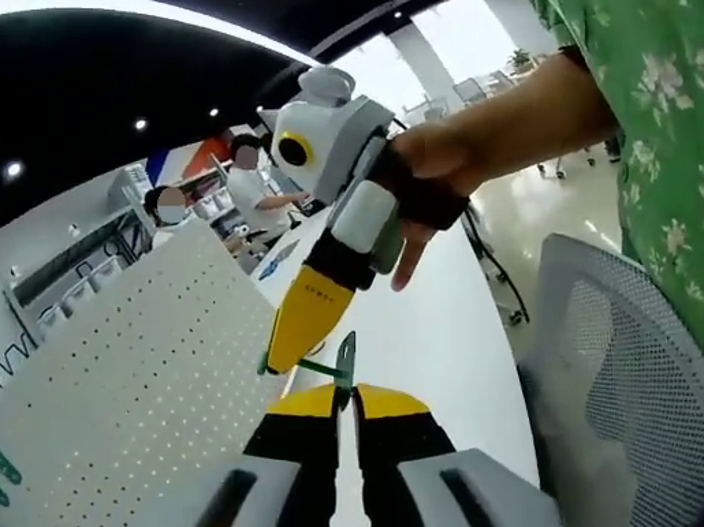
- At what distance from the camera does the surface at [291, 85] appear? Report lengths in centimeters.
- 484.1 cm
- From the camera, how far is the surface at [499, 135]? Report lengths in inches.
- 7.1 in
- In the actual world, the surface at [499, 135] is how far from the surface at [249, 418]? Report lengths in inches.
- 20.9 in
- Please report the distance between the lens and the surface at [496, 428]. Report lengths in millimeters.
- 257 mm
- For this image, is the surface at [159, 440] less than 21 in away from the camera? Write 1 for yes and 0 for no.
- 1
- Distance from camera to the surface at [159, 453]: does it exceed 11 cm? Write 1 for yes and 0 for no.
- 1
